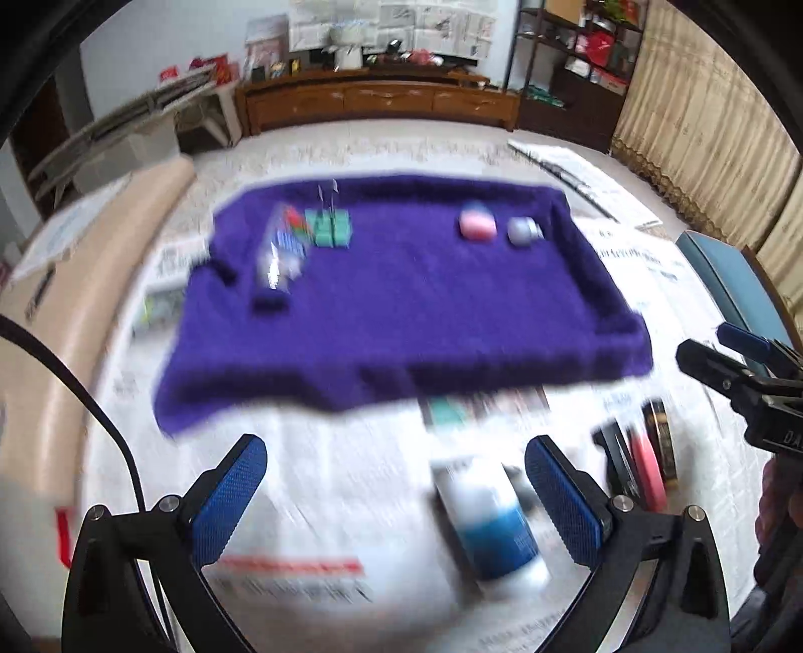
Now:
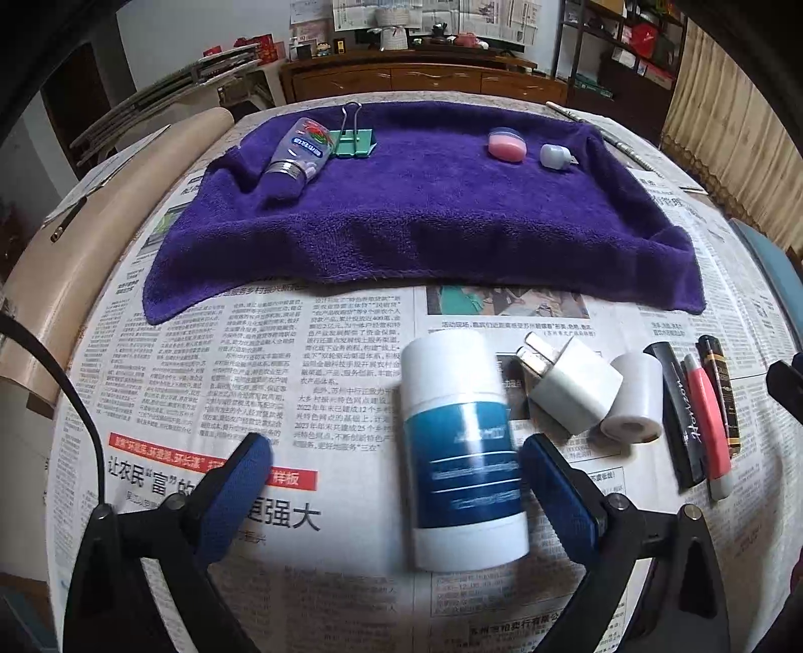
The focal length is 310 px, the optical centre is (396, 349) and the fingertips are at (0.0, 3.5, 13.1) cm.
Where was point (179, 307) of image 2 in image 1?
[194, 422]
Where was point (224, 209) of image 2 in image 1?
[218, 319]
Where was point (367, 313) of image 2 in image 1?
[376, 434]
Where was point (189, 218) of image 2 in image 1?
[190, 338]
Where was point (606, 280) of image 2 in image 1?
[567, 376]
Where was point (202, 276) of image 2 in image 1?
[214, 396]
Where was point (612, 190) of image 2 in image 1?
[574, 264]
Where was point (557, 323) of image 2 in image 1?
[523, 417]
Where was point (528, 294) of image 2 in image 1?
[499, 394]
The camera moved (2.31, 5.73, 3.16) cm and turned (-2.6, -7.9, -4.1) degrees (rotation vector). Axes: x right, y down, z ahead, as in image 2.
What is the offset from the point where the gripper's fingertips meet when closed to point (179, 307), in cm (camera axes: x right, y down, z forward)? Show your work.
In image 1: (194, 422)
Lens distortion: too large to triangulate
Estimated depth ≈ 15.5 cm
Right of the camera ≈ -13.3 cm
Down from the camera ≈ -2.6 cm
From the fingertips = (right, down, depth) - fingertips = (-13.3, -2.6, 15.5) - (0.0, 3.5, 13.1) = (-13.3, -6.1, 2.4) cm
Between the fingers? no
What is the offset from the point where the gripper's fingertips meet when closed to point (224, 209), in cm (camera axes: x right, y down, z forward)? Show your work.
In image 1: (218, 319)
Lens distortion: too large to triangulate
Estimated depth ≈ 17.4 cm
Right of the camera ≈ -11.9 cm
Down from the camera ≈ -9.7 cm
From the fingertips = (right, down, depth) - fingertips = (-11.9, -9.7, 17.4) - (0.0, 3.5, 13.1) = (-11.9, -13.2, 4.3) cm
Between the fingers? no
